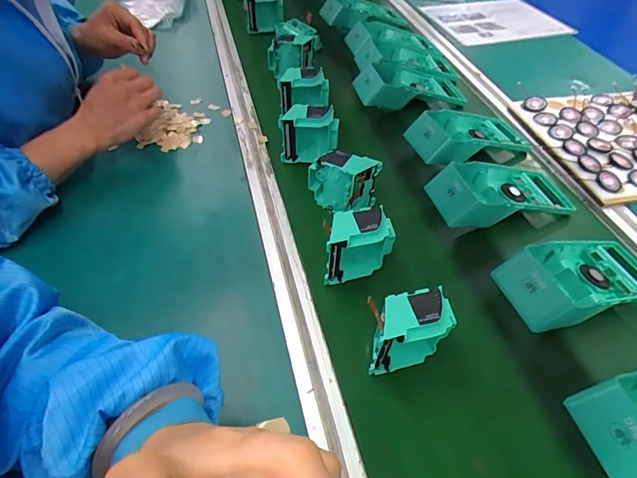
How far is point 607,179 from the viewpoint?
0.550 metres

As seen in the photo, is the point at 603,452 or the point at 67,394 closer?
the point at 67,394

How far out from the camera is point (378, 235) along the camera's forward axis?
40.1 centimetres

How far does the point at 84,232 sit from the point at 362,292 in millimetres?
364

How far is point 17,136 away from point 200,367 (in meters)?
0.447

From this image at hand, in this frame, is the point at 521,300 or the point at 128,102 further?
the point at 128,102

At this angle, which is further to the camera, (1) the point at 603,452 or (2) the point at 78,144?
(2) the point at 78,144

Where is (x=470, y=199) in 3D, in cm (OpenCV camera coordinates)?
(18.1, -4.7, 47.1)

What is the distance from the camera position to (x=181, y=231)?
0.515m

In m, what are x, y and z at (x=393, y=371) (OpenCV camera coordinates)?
(0.071, 0.126, 0.377)

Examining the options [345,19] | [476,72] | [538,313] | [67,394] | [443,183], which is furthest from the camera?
[345,19]

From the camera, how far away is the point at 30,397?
10.09 inches

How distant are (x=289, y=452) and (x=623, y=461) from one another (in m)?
0.311

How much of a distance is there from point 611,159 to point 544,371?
14.34 inches

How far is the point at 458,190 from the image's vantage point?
482 millimetres

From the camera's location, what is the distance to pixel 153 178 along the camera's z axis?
57.1 cm

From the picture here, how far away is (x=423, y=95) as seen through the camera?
2.146 feet

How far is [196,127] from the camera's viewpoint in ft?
2.026

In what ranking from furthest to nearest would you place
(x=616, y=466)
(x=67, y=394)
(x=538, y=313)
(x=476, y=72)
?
(x=476, y=72) → (x=538, y=313) → (x=616, y=466) → (x=67, y=394)

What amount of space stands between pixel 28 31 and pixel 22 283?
1.193ft

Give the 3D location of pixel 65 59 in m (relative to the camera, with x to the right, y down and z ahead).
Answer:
(-0.351, -0.249, 0.550)

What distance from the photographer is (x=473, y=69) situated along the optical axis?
78.6 centimetres

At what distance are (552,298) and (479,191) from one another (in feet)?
0.614
